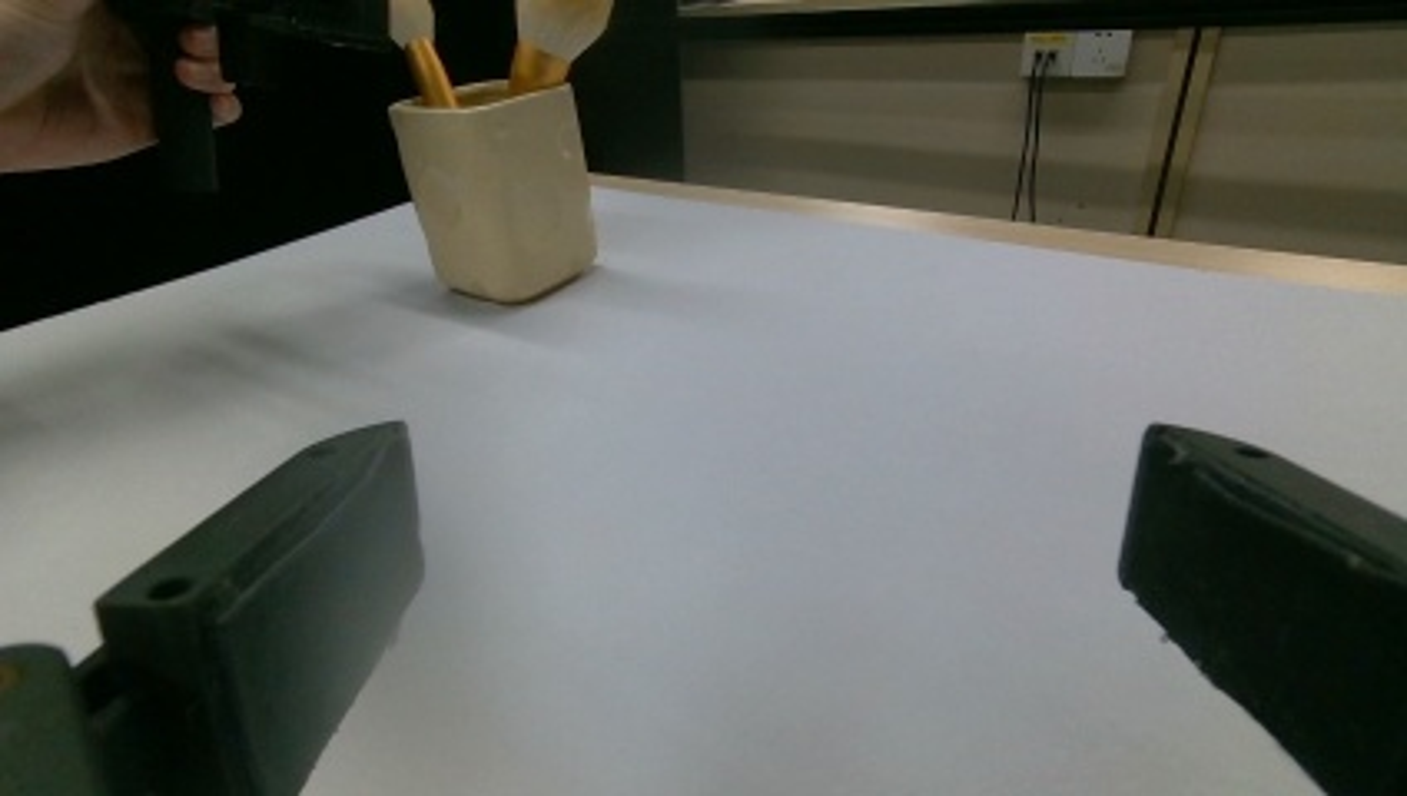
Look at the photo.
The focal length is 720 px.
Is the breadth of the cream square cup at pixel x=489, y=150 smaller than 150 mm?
yes
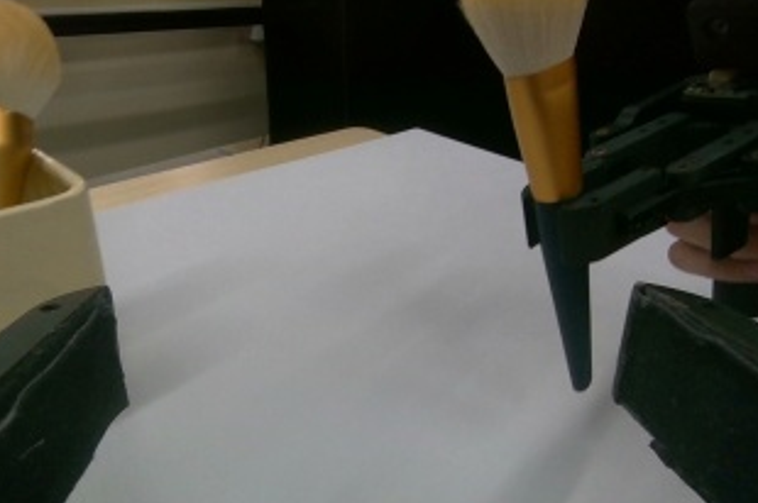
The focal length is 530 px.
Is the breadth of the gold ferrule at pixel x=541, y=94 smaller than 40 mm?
yes
